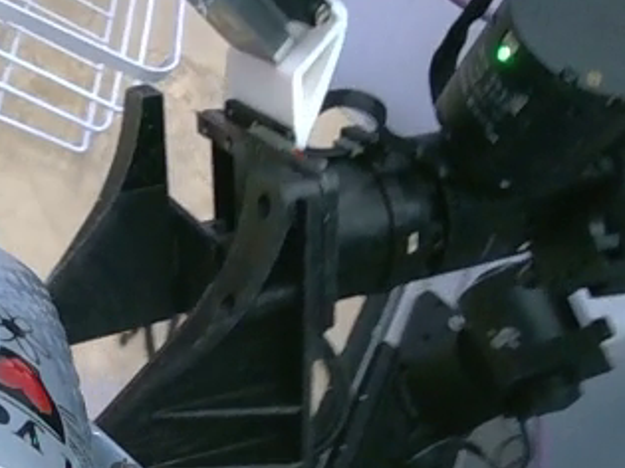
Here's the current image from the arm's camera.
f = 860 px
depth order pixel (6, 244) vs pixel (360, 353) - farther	Pixel (360, 353)
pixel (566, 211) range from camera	0.361 m
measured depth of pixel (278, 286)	0.268 m
